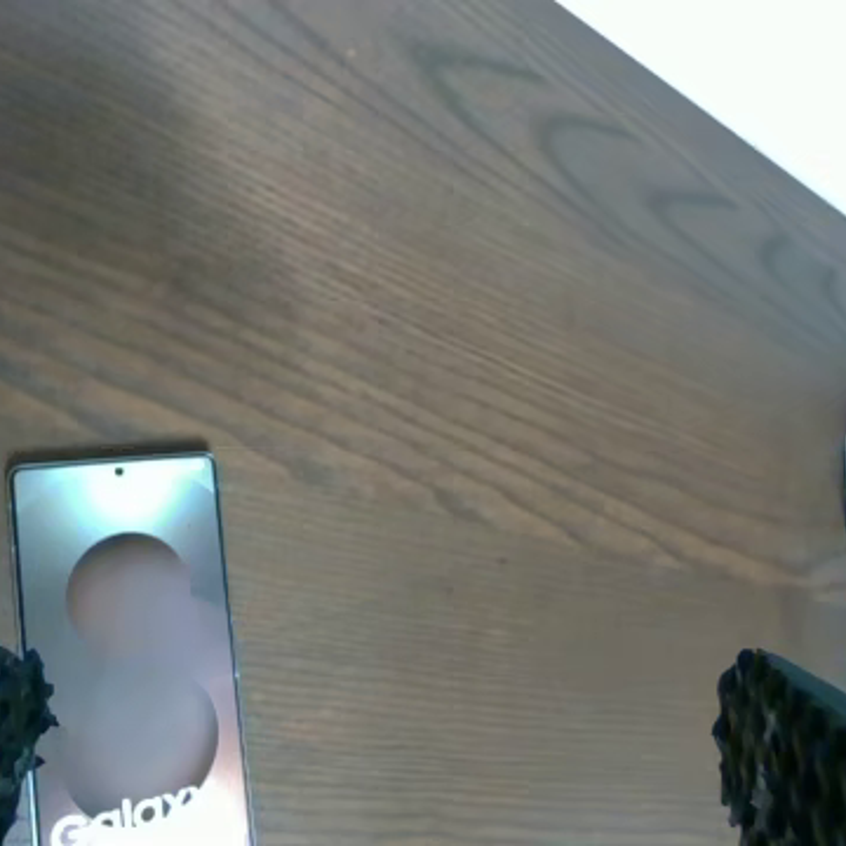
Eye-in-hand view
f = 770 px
### How much reach is still needed along the approach axis to get level with the phone at [121, 562], in cm? Round it. Write numbers in words.
sixteen centimetres

### sideways offset the phone at [121, 562] vs gripper
Answer in cm. Round it. Write numbers in words.
left ten centimetres

